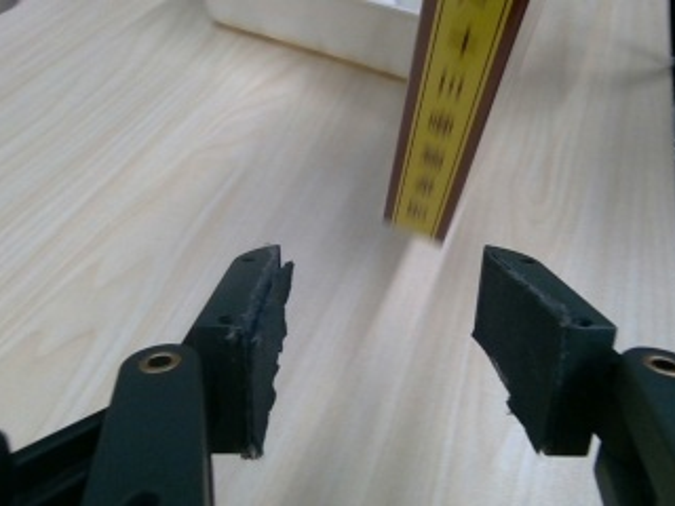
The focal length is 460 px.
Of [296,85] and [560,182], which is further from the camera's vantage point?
[296,85]

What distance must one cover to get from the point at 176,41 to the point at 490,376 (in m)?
0.31

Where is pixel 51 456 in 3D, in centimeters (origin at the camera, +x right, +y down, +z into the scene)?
(-4.0, 2.9, 6.4)

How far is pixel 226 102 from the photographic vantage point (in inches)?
11.53

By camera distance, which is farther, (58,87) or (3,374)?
(58,87)

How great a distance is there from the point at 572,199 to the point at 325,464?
7.27 inches

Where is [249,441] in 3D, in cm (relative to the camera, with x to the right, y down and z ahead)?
(-1.5, 3.3, 8.1)

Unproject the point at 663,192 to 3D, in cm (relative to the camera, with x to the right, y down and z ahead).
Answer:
(17.8, -3.3, 24.7)

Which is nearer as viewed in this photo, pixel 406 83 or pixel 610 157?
pixel 610 157

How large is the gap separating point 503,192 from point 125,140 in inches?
8.61

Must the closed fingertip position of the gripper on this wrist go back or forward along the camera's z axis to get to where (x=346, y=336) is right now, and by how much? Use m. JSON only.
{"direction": "forward", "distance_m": 0.082}

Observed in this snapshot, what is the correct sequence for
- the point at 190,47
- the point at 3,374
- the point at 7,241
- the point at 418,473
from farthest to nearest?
the point at 190,47
the point at 7,241
the point at 3,374
the point at 418,473

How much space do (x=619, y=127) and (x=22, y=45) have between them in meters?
0.41

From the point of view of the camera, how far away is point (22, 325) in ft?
0.65

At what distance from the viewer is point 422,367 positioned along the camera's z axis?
186mm

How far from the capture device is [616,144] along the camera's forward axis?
0.885 feet

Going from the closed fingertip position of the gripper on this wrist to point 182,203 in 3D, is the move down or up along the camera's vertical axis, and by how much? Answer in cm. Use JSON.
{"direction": "up", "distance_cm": 3.4}

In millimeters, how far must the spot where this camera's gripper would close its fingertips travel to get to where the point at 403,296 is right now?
96

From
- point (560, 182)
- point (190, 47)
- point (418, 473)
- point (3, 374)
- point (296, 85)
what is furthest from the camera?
point (190, 47)

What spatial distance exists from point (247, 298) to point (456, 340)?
131 millimetres

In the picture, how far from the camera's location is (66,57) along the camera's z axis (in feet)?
1.06

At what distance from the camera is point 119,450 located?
54 mm

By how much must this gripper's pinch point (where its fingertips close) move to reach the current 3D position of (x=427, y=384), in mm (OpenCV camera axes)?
(25, 45, 69)

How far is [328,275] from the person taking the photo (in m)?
0.21

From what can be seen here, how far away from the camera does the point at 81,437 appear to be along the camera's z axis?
6.7 centimetres

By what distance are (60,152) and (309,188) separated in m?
0.15

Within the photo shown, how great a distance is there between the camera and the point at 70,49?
0.33 meters
